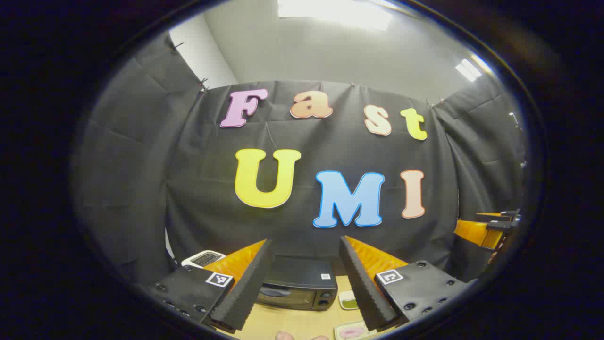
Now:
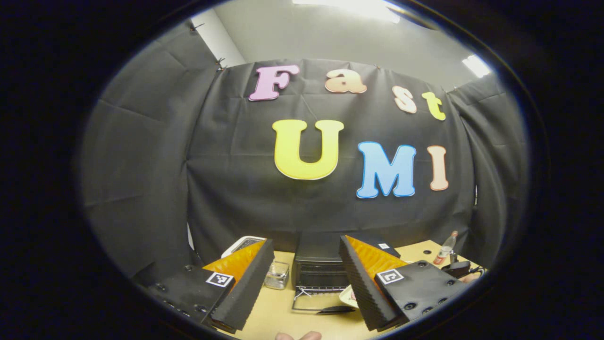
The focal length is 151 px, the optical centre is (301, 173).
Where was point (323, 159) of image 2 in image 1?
[277, 189]
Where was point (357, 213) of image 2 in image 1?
[314, 241]
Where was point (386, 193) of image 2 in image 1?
[346, 223]
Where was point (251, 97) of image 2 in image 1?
[222, 123]
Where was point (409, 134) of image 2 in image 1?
[380, 159]
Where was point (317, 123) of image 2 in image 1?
[275, 153]
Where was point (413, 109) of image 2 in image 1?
[387, 131]
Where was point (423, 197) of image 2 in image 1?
[393, 225]
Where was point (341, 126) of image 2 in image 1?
[298, 156]
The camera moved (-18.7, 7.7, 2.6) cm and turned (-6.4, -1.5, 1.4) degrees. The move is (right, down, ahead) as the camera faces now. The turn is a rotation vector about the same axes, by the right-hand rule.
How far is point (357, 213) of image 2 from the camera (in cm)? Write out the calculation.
Same point in image 1: (314, 241)
Lens distortion: too large to triangulate
Depth ~ 68.3 cm
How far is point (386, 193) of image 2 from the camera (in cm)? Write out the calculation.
Same point in image 1: (346, 223)
Lens distortion: too large to triangulate
Depth ~ 67.8 cm
